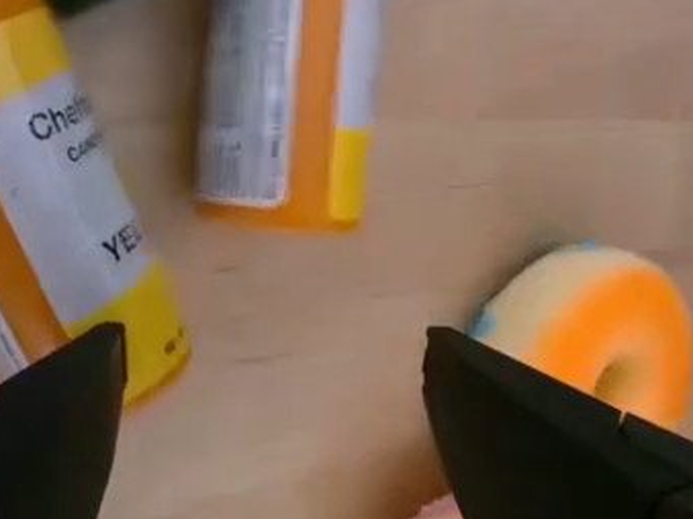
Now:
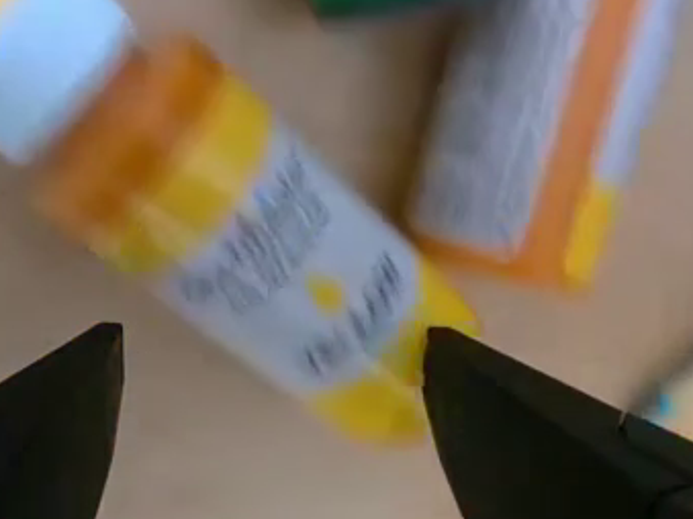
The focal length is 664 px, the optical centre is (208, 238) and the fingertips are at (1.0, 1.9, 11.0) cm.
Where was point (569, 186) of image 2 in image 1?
[317, 138]
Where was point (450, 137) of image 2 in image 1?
[215, 111]
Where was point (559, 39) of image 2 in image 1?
[282, 8]
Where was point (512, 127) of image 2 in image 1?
[260, 94]
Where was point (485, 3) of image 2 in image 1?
out of view
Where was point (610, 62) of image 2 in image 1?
[333, 23]
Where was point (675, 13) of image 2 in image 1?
out of view
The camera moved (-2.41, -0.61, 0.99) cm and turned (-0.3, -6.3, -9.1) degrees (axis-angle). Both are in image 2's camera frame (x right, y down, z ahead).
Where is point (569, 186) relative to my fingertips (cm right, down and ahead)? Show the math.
In image 1: (317, 138)
Lens distortion: small
Without the rotation = (317, 138) rotated by (0.3, 6.3, 9.1) degrees = (409, 157)
Parallax in x = 409 - 569 = -160 px
Pixels from centre = 409 - 208 = 201 px
Depth = (focal length * move right - pixels from centre * move ahead) / parallax = (664 * (-2.41) - 201 * 0.99) / (-160) = (-1600.24 - 198.99) / (-160) = -1799.23 / (-160) = 11.2 cm
Right of the camera = (x - centre x) * depth / focal length = (569 - 208) * 11.2 / 664 = 6.1 cm
Down from the camera = (y - centre y) * depth / focal length = (186 - 238) * 11.2 / 664 = -0.9 cm
Offset = (right, down, depth) - fingertips = (6.1, -0.9, 11.2) - (1.0, 1.9, 11.0) = (5.1, -2.8, 0.2) cm
Between the fingers? no
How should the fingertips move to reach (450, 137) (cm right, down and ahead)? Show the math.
In image 1: (215, 111)
Lens distortion: small
Without the rotation = (215, 111) rotated by (0.3, 6.3, 9.1) degrees = (309, 115)
Parallax in x = 309 - 450 = -141 px
Pixels from centre = 309 - 208 = 101 px
Depth = (focal length * move right - pixels from centre * move ahead) / parallax = (664 * (-2.41) - 101 * 0.99) / (-141) = (-1600.24 - 99.99) / (-141) = -1700.23 / (-141) = 12.1 cm
Right of the camera = (x - centre x) * depth / focal length = (450 - 208) * 12.1 / 664 = 4.4 cm
Down from the camera = (y - centre y) * depth / focal length = (137 - 238) * 12.1 / 664 = -1.8 cm
Offset = (right, down, depth) - fingertips = (4.4, -1.8, 12.1) - (1.0, 1.9, 11.0) = (3.4, -3.7, 1.1) cm
Between the fingers? no
